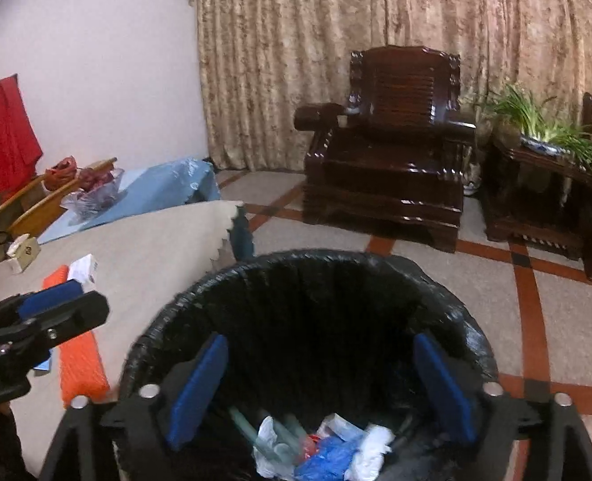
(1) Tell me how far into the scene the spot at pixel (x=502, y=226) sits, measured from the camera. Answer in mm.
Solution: Roughly 1098 mm.
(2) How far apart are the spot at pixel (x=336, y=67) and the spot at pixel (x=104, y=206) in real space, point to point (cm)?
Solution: About 174.5 cm.
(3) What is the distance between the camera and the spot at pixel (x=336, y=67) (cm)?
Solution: Somewhere near 169.6 cm.
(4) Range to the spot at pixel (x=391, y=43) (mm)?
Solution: Approximately 1378 mm.
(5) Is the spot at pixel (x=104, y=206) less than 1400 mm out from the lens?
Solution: Yes
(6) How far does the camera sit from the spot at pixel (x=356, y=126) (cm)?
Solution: Roughly 158.5 cm from the viewpoint.
